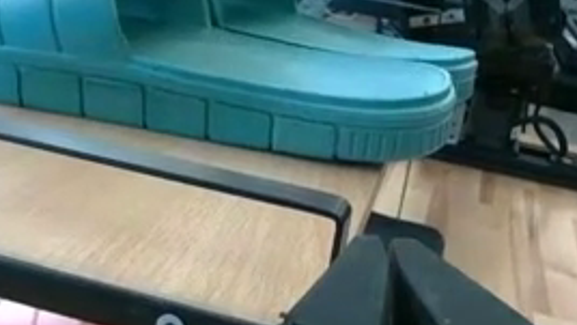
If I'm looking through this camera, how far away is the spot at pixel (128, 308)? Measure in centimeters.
Around 16.2 cm.

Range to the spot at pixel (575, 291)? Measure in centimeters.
52.7 cm or so.

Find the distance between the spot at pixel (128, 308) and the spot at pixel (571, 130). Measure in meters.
~0.814 m

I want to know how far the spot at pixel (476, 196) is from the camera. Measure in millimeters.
Around 674 mm.

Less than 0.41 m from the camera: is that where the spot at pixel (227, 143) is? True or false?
True.

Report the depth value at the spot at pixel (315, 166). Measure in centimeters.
Around 26.8 cm.

